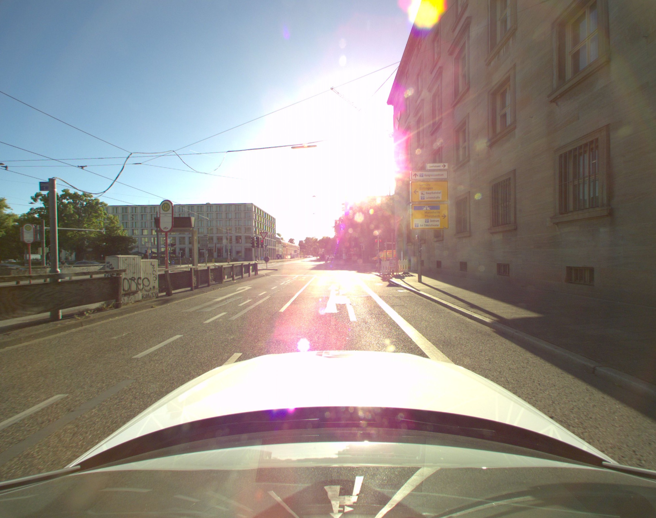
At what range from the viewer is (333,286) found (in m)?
12.6

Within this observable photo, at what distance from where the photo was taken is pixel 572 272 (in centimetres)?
787

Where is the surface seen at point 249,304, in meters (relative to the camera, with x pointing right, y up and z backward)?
(-2.65, -1.48, -7.85)

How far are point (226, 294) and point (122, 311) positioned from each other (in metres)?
3.76

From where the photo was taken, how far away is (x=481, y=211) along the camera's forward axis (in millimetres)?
12425

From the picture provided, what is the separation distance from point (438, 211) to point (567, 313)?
839 centimetres

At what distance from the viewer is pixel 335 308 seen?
715cm

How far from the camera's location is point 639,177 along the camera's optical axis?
234 inches

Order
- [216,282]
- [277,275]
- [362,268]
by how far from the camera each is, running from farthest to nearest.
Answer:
1. [362,268]
2. [277,275]
3. [216,282]

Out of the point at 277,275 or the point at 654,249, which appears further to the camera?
the point at 277,275

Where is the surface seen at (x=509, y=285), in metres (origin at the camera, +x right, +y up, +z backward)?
(7.42, -1.14, -10.28)

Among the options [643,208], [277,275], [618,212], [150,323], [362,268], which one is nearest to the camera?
[150,323]

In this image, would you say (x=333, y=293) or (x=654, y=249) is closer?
(x=654, y=249)

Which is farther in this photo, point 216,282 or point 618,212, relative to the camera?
point 216,282

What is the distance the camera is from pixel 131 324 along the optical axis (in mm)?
5464

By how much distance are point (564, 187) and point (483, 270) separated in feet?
17.1

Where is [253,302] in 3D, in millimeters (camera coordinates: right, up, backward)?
(-2576, -1466, -8021)

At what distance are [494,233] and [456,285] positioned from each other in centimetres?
303

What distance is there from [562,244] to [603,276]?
153cm

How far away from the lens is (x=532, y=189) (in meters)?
9.18

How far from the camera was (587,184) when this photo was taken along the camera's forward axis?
7410 millimetres

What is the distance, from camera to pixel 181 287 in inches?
390

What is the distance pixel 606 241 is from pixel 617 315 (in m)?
2.61
